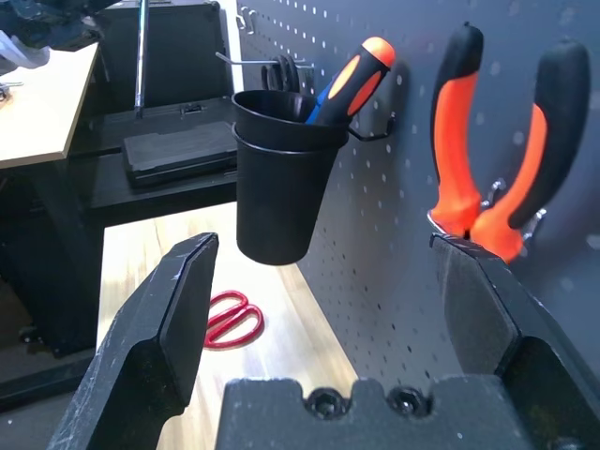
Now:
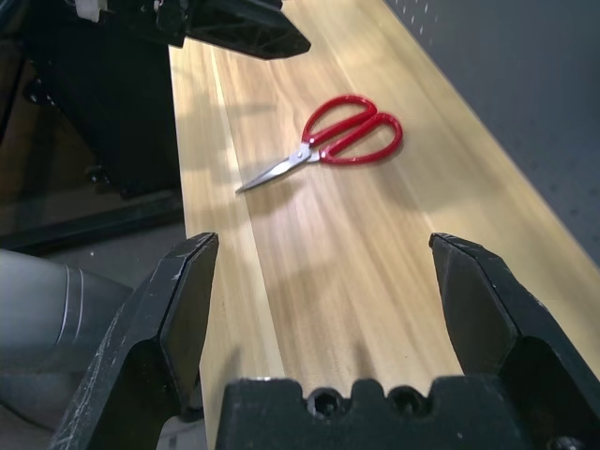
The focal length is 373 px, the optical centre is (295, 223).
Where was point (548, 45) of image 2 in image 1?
[332, 273]
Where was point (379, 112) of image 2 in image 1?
[249, 303]
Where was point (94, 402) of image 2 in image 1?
on the gripper
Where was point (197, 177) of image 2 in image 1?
hidden
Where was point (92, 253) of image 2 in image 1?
[10, 421]
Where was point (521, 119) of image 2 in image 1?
[334, 312]
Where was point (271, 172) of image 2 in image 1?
hidden
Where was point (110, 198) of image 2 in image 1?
[41, 357]
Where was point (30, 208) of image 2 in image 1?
out of view
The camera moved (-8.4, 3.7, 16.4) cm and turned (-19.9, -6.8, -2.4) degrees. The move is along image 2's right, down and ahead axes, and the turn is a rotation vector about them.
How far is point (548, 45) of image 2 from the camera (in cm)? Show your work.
Match in image 1: (332, 273)
Lens distortion: small
Without the rotation = (332, 273) rotated by (19.9, 6.8, 2.4) degrees = (379, 144)
Parallax in x = 379 − 548 = -169 px
Pixels from centre = 379 − 295 = 84 px
Depth = (focal length × move right − pixels from centre × move ahead) ÷ parallax = (373 × (-8.4) − 84 × 16.4) ÷ (-169) = (-3133.2 − 1377.6) ÷ (-169) = -4510.8 ÷ (-169) = 26.7 cm
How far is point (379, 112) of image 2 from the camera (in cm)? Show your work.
Match in image 1: (249, 303)
Lens distortion: small
Without the rotation = (249, 303) rotated by (19.9, 6.8, 2.4) degrees = (294, 171)
Parallax in x = 294 − 379 = -85 px
Pixels from centre = 294 − 295 = -1 px
Depth = (focal length × move right − pixels from centre × move ahead) ÷ parallax = (373 × (-8.4) − (-1) × 16.4) ÷ (-85) = (-3133.2 − (-16.4)) ÷ (-85) = -3116.8 ÷ (-85) = 36.7 cm
